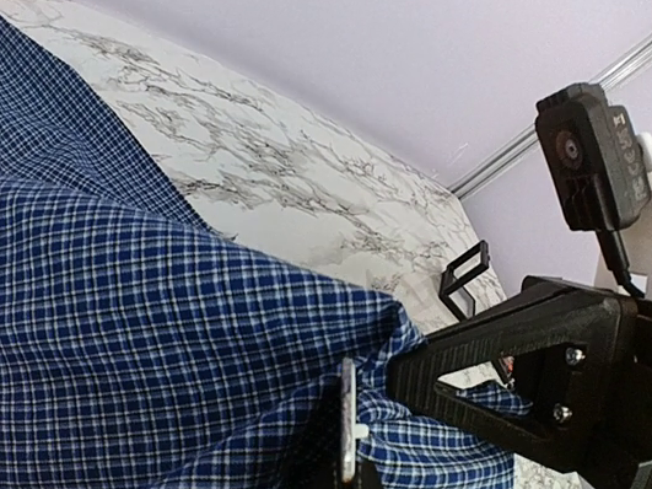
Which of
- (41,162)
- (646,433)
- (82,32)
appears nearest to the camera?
(646,433)

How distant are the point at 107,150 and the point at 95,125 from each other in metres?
0.02

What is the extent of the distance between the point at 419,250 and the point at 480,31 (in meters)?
0.36

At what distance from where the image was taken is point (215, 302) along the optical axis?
0.14 metres

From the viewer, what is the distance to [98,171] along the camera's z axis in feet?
0.87

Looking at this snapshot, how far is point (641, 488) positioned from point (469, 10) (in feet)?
2.05

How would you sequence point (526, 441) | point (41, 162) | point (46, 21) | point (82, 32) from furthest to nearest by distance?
point (82, 32) > point (46, 21) > point (41, 162) > point (526, 441)

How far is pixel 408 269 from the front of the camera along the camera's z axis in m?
0.51

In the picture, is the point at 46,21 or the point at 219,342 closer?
the point at 219,342

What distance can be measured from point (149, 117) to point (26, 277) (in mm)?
248

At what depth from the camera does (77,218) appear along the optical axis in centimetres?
13.6

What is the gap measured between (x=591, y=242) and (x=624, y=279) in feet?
2.18

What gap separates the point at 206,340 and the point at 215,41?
473mm

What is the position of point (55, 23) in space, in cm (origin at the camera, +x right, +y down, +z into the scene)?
(-27.0, -22.1, 31.5)

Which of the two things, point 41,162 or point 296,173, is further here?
point 296,173

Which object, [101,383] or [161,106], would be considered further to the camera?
[161,106]

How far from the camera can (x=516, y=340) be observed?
0.12m

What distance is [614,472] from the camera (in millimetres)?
100

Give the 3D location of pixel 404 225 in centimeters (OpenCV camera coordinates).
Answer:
(11.2, -2.7, 58.4)

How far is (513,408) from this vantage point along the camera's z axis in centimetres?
13.1

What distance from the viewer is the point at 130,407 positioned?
13.9 cm

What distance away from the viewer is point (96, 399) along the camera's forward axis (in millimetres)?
138

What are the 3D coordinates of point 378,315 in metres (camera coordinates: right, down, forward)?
(0.017, 0.023, 0.132)
